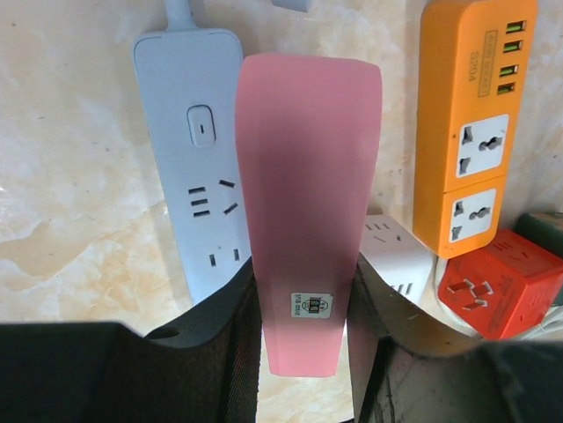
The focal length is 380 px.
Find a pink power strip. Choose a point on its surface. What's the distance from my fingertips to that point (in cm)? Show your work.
Where the fingertips would meet: at (308, 261), depth: about 14.9 cm
Pink power strip: at (308, 123), depth: about 8.2 cm
Ahead = object depth - fingertip depth = 8.2 - 14.9 = -6.7 cm
Right of the fingertips: about 0.0 cm
Down from the fingertips: about -3.8 cm
Total distance = sqrt(ahead^2 + right^2 + down^2) = sqrt((-6.7)^2 + 0.0^2 + (-3.8)^2) = 7.7 cm
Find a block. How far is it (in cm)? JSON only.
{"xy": [502, 282], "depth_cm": 26.1}
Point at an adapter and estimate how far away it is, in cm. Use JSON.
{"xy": [476, 33], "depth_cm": 18.8}
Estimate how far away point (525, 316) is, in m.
0.27
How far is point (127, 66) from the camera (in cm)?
16.9
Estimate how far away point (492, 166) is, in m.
0.24
